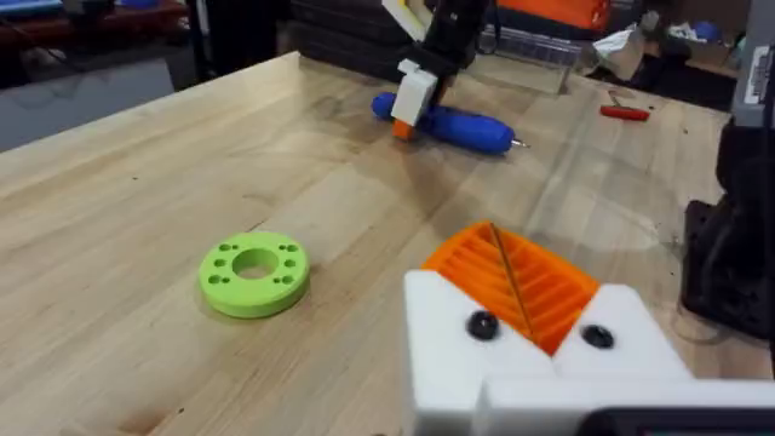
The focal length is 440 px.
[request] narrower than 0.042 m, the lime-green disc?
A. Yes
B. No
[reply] B
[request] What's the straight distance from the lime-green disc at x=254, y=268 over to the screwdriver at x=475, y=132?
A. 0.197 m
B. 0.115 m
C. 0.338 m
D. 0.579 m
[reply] C
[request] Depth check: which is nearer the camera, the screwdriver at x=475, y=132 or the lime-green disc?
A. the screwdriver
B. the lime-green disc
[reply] B
